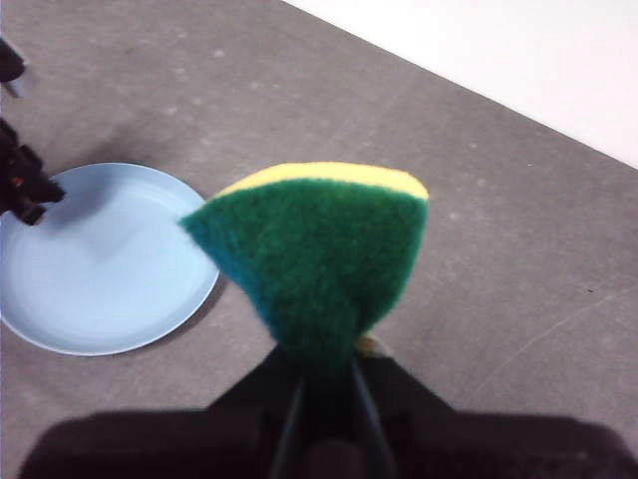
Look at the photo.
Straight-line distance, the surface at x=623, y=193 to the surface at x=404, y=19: 16.8 inches.
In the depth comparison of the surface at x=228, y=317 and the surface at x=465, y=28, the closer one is the surface at x=228, y=317.
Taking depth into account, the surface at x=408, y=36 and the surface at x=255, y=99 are 11.3 inches apart.
